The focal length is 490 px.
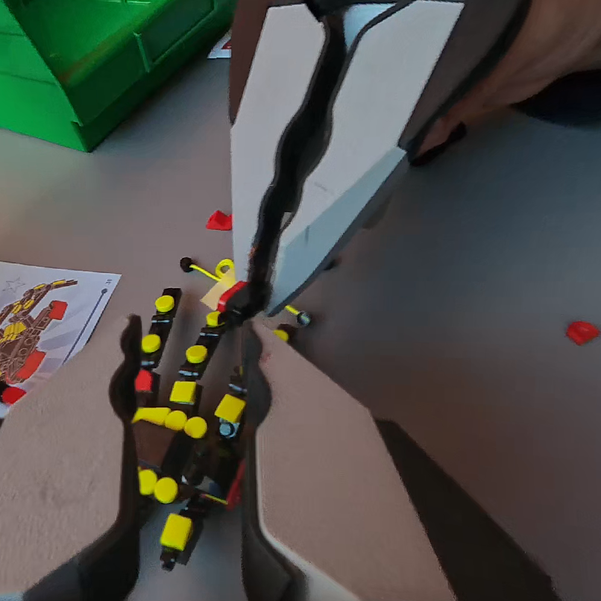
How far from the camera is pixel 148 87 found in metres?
0.339

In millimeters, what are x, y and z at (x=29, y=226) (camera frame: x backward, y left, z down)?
(-273, 164, -45)

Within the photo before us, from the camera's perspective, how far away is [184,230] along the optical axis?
26.0 centimetres

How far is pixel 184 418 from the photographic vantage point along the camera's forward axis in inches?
6.54

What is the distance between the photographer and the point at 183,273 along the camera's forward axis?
9.43 inches

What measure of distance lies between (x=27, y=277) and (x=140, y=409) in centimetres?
13.0

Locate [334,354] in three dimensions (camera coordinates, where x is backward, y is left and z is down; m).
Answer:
(-0.205, -0.012, 0.024)

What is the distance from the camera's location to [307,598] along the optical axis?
0.210 feet

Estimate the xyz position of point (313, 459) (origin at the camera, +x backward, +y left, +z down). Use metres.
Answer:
(-0.084, -0.002, 0.028)

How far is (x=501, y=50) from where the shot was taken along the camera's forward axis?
0.539 ft

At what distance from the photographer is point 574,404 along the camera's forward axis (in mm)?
188

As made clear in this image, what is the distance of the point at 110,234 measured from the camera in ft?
0.864

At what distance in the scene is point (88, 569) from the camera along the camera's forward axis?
5.8cm
